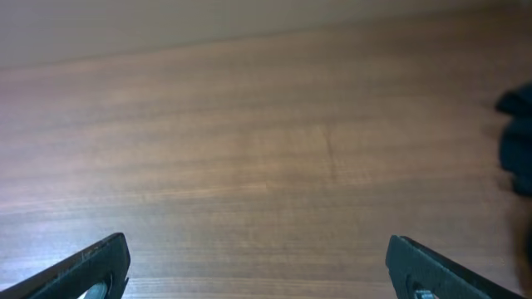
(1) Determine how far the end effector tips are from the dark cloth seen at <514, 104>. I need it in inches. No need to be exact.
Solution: Roughly 16 inches
